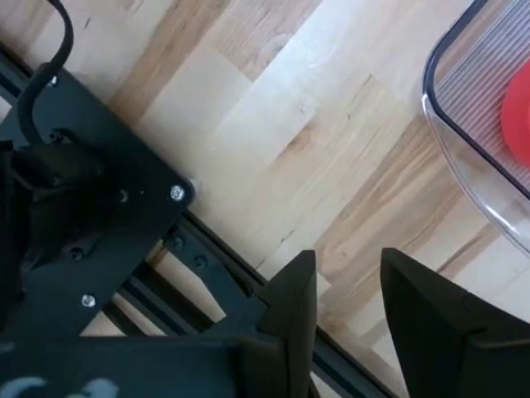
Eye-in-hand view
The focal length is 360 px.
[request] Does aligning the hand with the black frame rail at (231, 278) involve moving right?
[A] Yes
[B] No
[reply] B
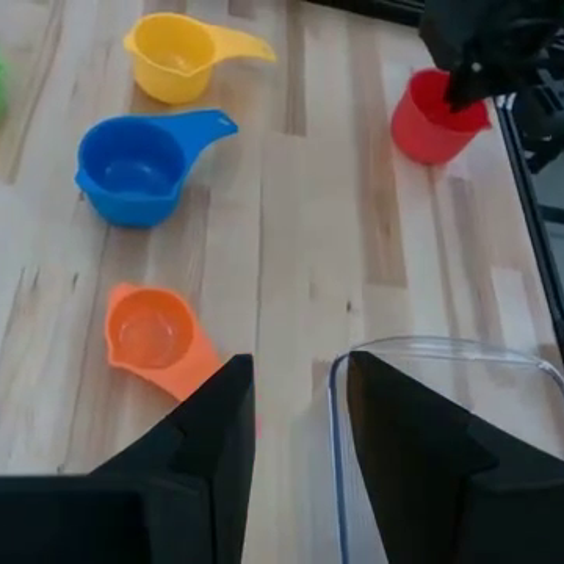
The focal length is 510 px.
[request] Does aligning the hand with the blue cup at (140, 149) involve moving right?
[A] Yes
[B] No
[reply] B
